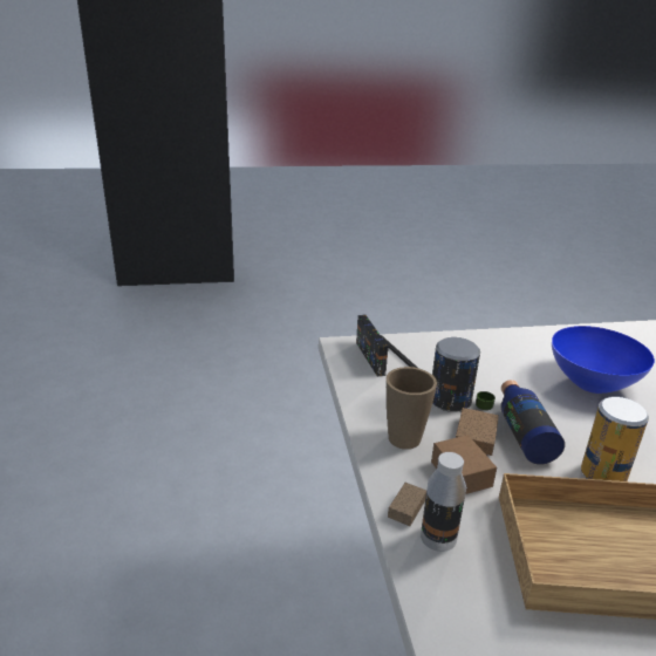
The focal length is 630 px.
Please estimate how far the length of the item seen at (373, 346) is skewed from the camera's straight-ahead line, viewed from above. 17°
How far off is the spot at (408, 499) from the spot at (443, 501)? 10.0cm
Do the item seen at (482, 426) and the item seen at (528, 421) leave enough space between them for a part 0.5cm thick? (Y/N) Y
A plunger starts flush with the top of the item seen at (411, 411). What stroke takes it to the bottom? 10.7cm
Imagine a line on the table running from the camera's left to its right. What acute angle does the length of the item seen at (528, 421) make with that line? 86°
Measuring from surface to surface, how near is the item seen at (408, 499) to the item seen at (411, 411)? 9.1cm
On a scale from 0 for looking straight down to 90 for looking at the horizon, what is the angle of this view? 61°
